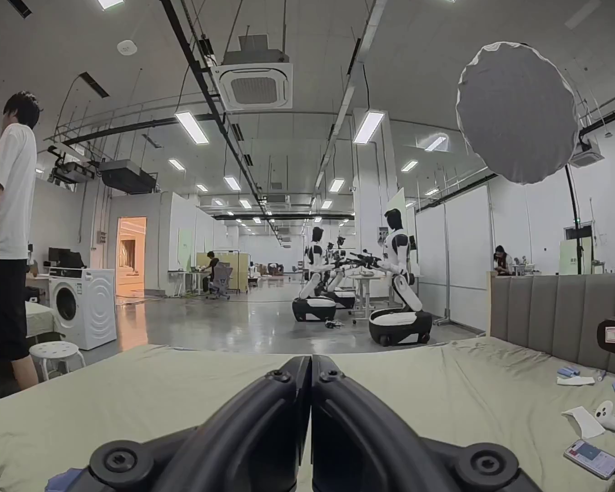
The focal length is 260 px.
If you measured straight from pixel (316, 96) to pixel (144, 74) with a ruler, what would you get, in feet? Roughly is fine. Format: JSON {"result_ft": 14}
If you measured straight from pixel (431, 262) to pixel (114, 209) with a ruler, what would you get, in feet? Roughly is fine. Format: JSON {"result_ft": 29}
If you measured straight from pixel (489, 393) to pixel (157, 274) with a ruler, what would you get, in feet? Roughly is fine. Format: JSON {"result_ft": 26}
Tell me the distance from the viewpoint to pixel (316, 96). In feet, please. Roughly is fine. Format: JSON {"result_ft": 20}
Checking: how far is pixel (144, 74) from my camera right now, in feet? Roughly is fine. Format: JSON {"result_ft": 14}
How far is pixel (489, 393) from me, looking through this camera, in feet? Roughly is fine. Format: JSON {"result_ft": 2}
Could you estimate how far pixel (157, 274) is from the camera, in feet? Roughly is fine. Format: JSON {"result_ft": 22}
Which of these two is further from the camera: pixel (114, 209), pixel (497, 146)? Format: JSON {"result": "pixel (114, 209)"}
